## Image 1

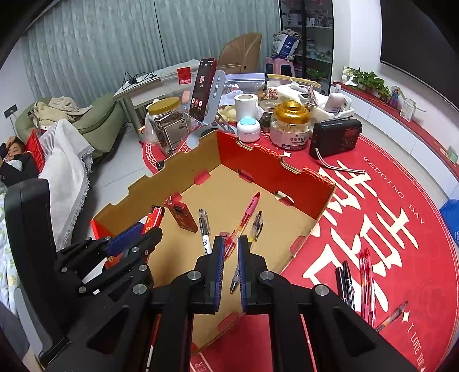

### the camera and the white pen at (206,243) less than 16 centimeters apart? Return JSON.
{"answer": false}

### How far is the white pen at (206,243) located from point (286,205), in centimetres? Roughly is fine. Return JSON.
{"answer_cm": 15}

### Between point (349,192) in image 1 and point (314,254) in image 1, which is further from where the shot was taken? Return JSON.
{"answer": "point (349,192) in image 1"}

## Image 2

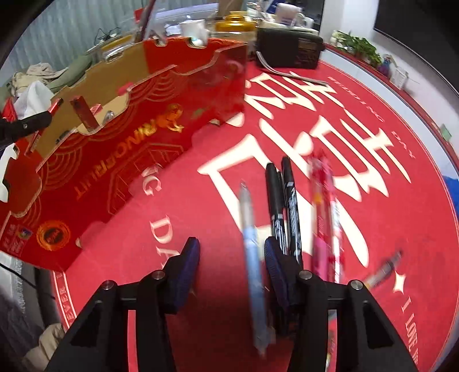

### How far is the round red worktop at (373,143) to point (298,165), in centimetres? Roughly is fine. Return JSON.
{"answer_cm": 15}

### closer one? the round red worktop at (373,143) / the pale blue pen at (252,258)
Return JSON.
{"answer": "pale blue pen"}

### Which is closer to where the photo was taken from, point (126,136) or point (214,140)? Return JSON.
{"answer": "point (126,136)"}

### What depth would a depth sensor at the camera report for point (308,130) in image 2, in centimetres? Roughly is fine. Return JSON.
{"answer_cm": 19}

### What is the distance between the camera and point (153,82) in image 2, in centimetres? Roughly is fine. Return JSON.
{"answer_cm": 9}

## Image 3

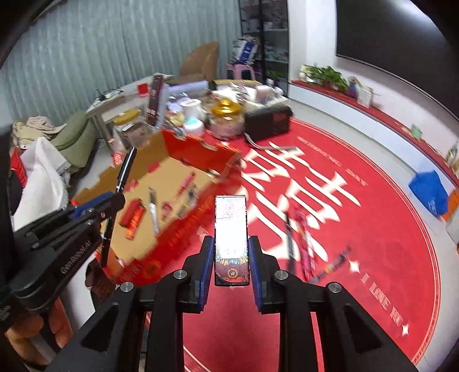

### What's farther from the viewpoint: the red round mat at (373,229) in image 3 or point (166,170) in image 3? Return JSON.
{"answer": "point (166,170) in image 3"}

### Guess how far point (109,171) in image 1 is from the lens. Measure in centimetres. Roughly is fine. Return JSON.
{"answer_cm": 119}

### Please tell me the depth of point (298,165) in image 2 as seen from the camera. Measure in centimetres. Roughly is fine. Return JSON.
{"answer_cm": 16}

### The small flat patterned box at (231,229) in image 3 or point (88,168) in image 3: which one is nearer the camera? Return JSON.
{"answer": "small flat patterned box at (231,229) in image 3"}

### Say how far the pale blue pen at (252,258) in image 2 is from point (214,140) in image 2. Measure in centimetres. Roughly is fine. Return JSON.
{"answer_cm": 12}

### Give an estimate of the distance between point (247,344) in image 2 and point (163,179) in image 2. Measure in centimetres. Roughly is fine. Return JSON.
{"answer_cm": 15}

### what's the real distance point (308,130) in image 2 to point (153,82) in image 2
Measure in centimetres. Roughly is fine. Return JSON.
{"answer_cm": 17}

